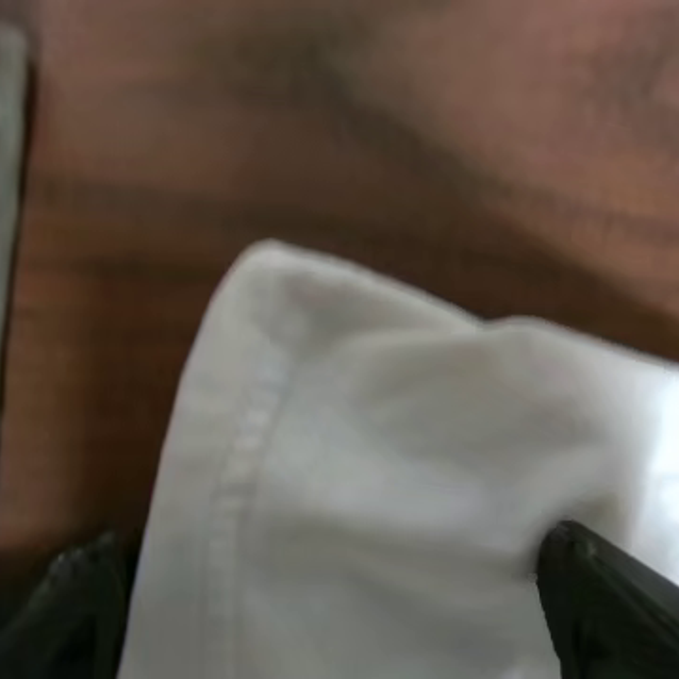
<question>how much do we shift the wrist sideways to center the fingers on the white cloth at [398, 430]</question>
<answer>1.4 cm to the right</answer>
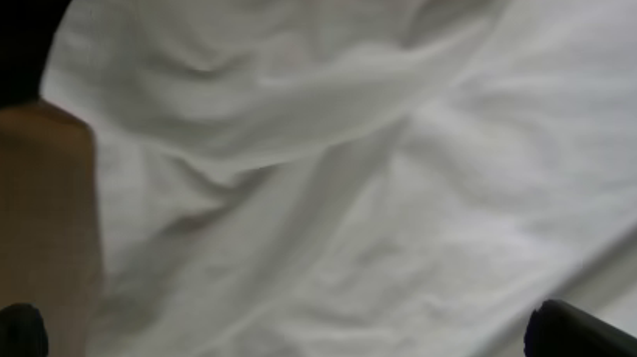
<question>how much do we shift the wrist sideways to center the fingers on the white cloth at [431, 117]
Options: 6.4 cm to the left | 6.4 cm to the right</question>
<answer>6.4 cm to the right</answer>
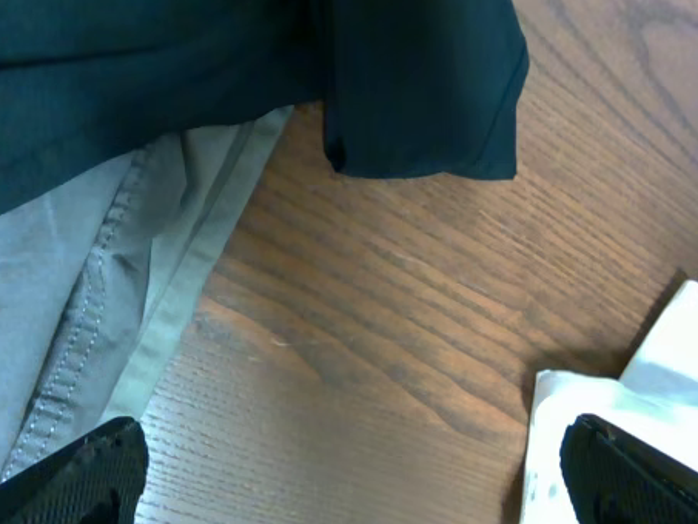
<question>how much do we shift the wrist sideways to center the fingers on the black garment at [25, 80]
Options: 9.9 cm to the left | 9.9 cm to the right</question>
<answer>9.9 cm to the left</answer>
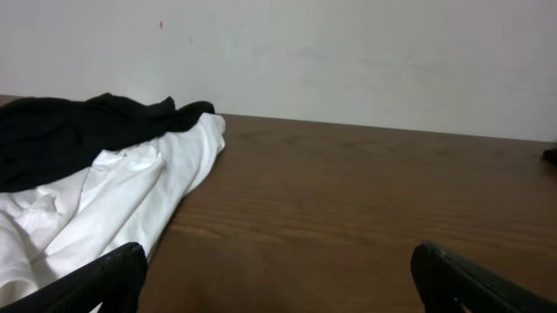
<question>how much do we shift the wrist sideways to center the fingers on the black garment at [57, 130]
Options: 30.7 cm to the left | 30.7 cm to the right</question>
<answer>30.7 cm to the left</answer>
